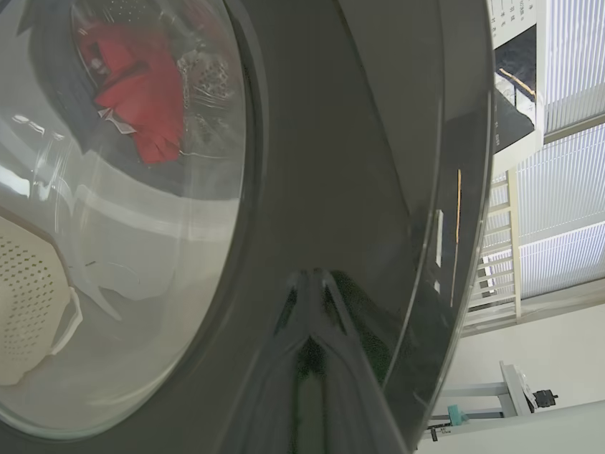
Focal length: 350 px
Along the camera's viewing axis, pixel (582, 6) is 95.4 centimeters out.
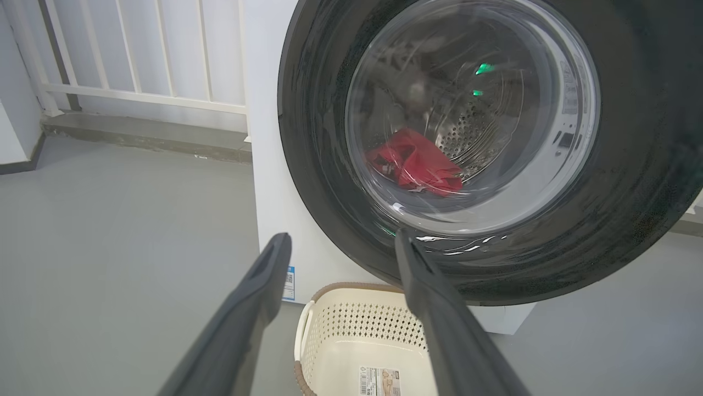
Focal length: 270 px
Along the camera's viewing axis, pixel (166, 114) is 114.4 centimeters out.
